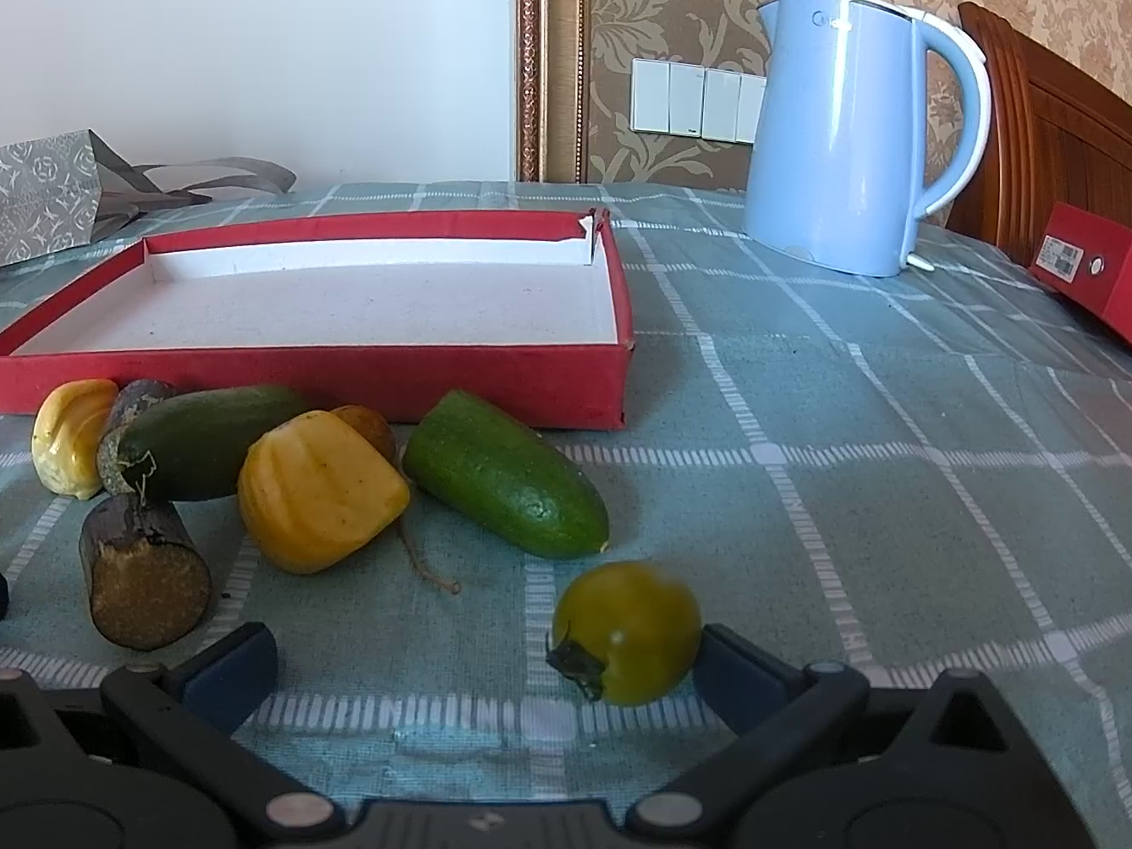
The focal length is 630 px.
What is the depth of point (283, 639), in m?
0.160
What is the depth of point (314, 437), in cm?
17.4
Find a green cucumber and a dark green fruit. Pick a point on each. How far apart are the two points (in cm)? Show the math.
Green cucumber: pixel (508, 473), depth ≈ 17.6 cm
Dark green fruit: pixel (208, 441), depth ≈ 16.8 cm
Offset across the image ≈ 8.6 cm
Depth offset = 17.6 − 16.8 = 0.8 cm
Total distance = √(offset across the image² + depth offset²) = √(8.6² + 0.8²) = 8.6 cm
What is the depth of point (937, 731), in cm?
6.3
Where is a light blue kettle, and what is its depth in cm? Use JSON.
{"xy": [838, 127], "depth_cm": 37.2}
